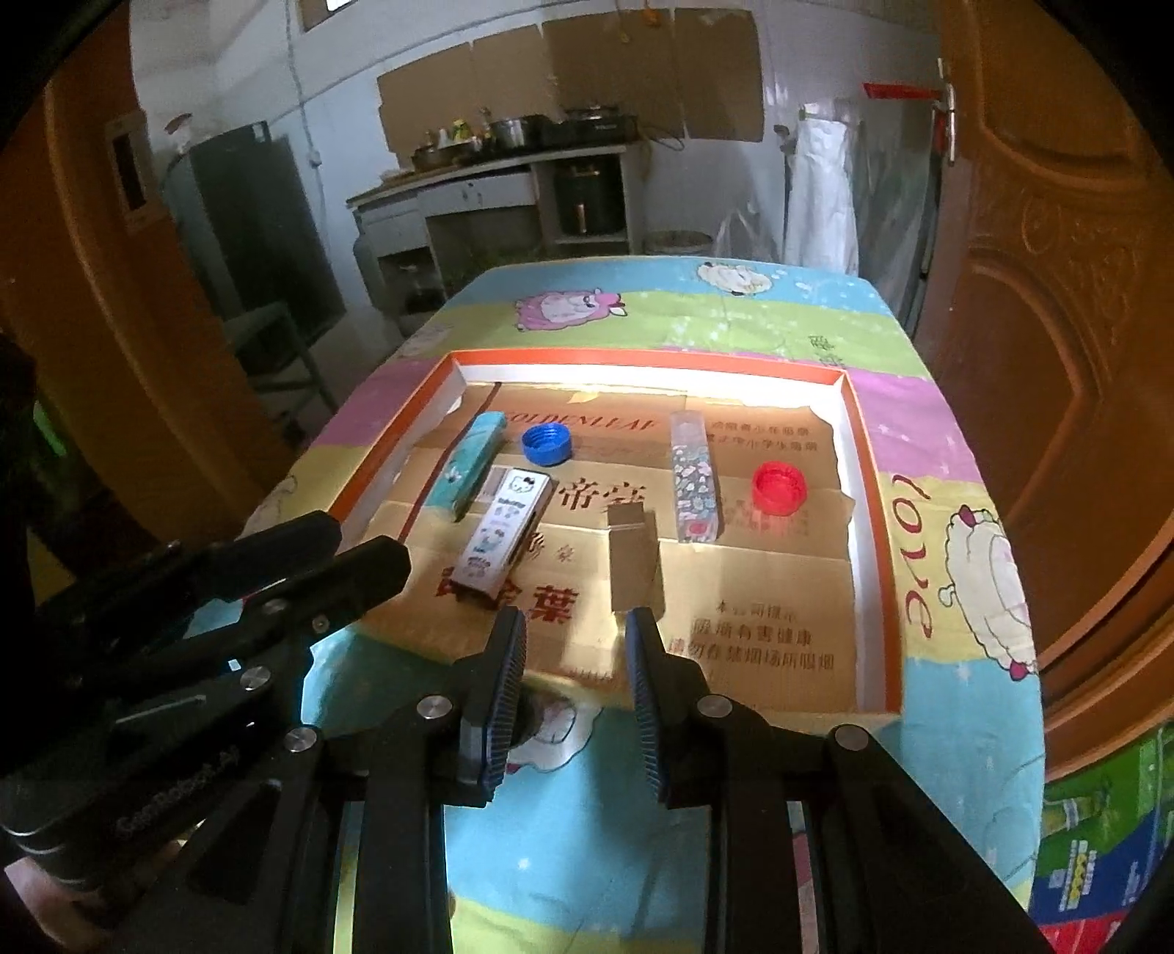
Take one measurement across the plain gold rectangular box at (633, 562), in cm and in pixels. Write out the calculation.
Physical size ≈ 2.5 cm
Edge pixels: (607, 565), (659, 561)
Apparent size = √((659 - 607)² + (565 - 561)²) = 52 px
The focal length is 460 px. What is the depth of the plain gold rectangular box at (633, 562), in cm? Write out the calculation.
Depth = focal length · physical size / apparent size = 460 · 2.5 / 52 = 22.1 cm
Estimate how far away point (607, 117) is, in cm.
107.8
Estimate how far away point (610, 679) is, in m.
0.186
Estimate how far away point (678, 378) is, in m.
0.301
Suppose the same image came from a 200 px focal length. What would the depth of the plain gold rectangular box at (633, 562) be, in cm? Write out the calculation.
Depth = focal length · physical size / apparent size = 200 · 2.5 / 52 = 9.6 cm
